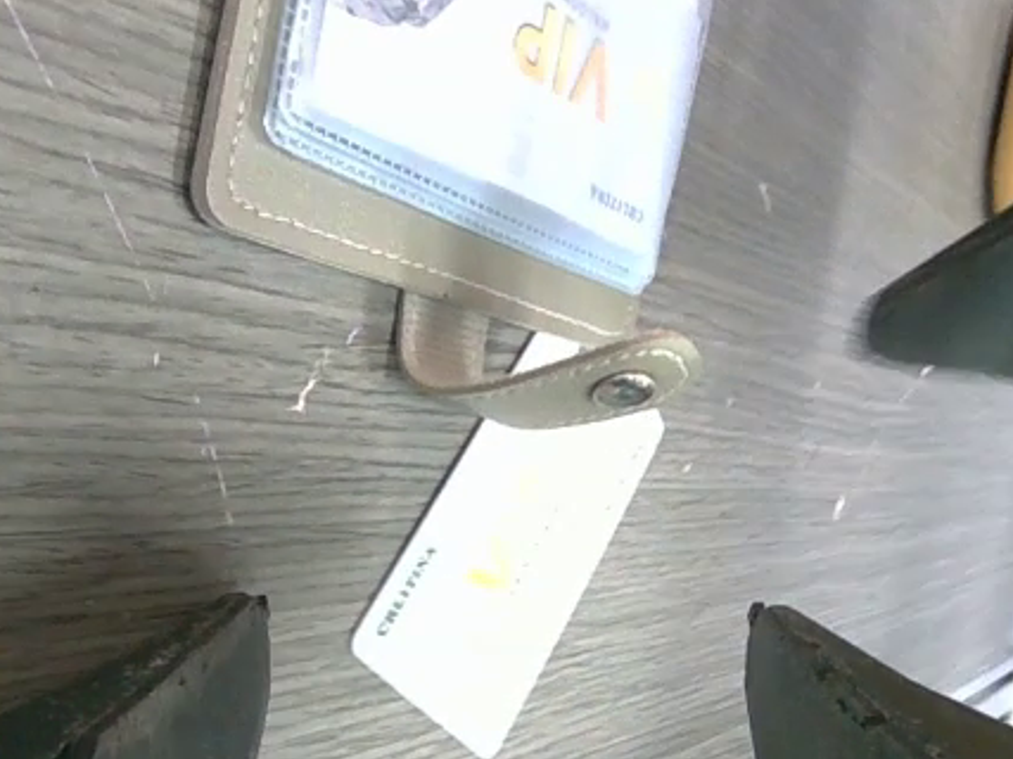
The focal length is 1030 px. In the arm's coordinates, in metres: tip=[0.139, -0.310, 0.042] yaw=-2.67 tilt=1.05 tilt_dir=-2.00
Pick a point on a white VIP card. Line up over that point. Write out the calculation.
White VIP card: pixel (487, 579)
Going straight down, the gripper lands at: (348, 585)
Offset right in the picture: about 0.036 m
Offset up in the picture: about -0.009 m
Picture right, in the arm's axes = (cos(yaw), sin(yaw)) = (cos(-2.67), sin(-2.67)) = (-0.891, -0.454)
Picture up, in the arm's axes = (-sin(yaw), cos(yaw)) = (0.454, -0.891)
Move = offset right * picture right + offset up * picture up = 0.036 * (-0.891, -0.454) + (-0.009) * (0.454, -0.891) = (-0.036, -0.008) m
Goal = tip + move = (0.139, -0.310) + (-0.036, -0.008) = (0.103, -0.318) m
Length of the move = sqrt((-0.036)^2 + (-0.008)^2) = 0.037 m
Already lined up (within 0.02 m)? 0.037 >= 0.02, so no
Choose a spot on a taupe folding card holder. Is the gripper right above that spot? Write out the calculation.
Taupe folding card holder: pixel (278, 200)
Going straight down, the gripper lands at: (348, 585)
Offset right in the picture: about -0.015 m
Offset up in the picture: about 0.060 m
Picture right, in the arm's axes = (cos(yaw), sin(yaw)) = (cos(-2.67), sin(-2.67)) = (-0.891, -0.454)
Picture up, in the arm's axes = (-sin(yaw), cos(yaw)) = (0.454, -0.891)
Move = offset right * picture right + offset up * picture up = -0.015 * (-0.891, -0.454) + 0.060 * (0.454, -0.891) = (0.041, -0.047) m
Goal = tip + move = (0.139, -0.310) + (0.041, -0.047) = (0.180, -0.357) m
Length of the move = sqrt(0.041^2 + (-0.047)^2) = 0.062 m
Lined up (within 0.02 m)? 0.062 >= 0.02, so no
